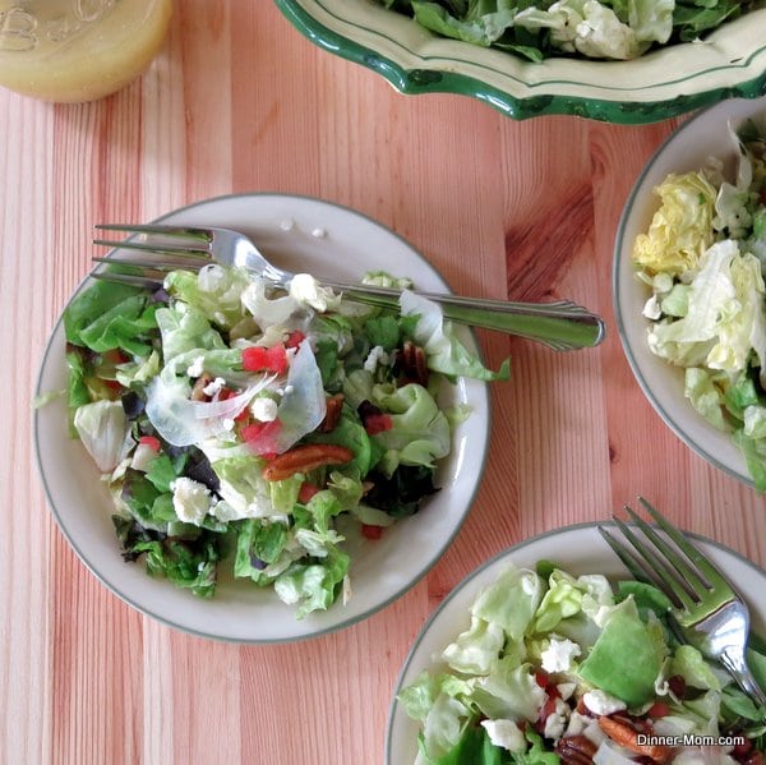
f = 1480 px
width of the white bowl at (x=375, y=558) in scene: 162 mm
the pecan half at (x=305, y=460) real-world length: 31 mm
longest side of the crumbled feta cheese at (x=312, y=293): 19 mm
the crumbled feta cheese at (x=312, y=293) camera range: 520 mm
